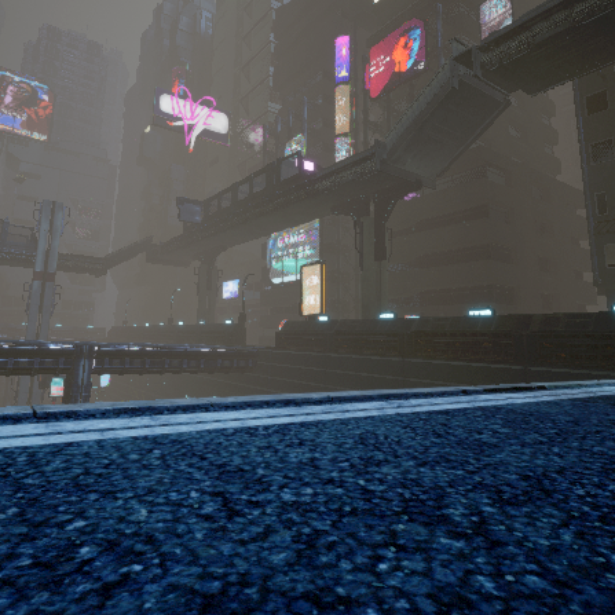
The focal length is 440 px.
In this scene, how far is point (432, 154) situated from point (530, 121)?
19956 millimetres

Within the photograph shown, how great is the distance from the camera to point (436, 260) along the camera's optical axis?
36.7 m

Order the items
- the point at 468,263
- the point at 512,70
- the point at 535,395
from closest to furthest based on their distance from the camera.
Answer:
the point at 535,395 → the point at 512,70 → the point at 468,263

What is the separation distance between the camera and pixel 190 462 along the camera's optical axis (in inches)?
73.7

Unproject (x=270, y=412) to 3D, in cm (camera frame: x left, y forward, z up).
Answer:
(29, 330, -74)

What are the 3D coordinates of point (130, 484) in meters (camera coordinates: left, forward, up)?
(0.63, 1.55, -0.61)

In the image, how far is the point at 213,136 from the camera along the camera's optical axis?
71.6 m

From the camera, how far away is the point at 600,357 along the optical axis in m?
17.6

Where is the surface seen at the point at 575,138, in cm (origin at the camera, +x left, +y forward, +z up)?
(-3975, 6844, 2578)

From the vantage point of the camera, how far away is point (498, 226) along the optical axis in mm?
33208

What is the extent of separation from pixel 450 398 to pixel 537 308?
34.7 meters

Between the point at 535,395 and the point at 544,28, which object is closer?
the point at 535,395

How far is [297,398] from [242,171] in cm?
7093

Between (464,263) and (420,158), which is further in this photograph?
(464,263)

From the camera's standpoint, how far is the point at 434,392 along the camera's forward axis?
521 centimetres

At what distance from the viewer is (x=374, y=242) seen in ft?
99.7

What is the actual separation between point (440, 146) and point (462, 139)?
142 cm

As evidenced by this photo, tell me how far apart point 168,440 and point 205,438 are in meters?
0.20

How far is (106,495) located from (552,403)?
443 centimetres

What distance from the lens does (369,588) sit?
3.39 ft

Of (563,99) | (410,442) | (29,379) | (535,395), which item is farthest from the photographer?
(563,99)

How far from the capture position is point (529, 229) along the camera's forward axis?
118 ft
